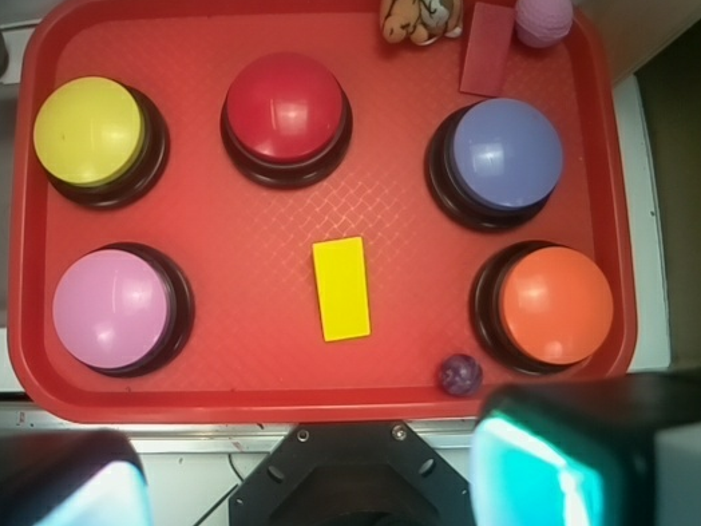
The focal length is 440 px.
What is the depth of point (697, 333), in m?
0.273
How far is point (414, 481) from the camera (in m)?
0.260
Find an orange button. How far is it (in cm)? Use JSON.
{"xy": [557, 297], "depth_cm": 25.6}
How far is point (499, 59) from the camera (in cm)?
29.6
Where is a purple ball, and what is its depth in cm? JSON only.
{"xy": [459, 378], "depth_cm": 26.6}
